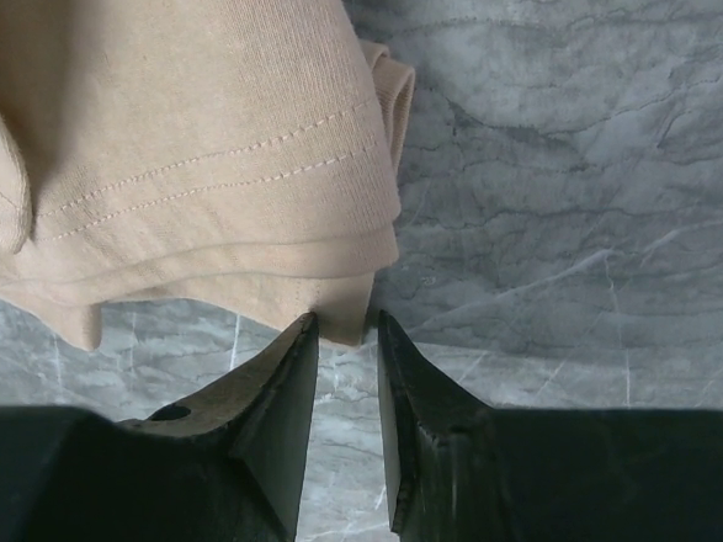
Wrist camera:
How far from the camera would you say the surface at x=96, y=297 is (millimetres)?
~144 mm

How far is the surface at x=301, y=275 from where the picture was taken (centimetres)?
~11.6 cm

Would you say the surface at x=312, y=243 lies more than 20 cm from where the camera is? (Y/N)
N

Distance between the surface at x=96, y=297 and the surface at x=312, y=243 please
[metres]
~0.079 m

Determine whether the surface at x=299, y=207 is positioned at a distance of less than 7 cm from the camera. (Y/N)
N

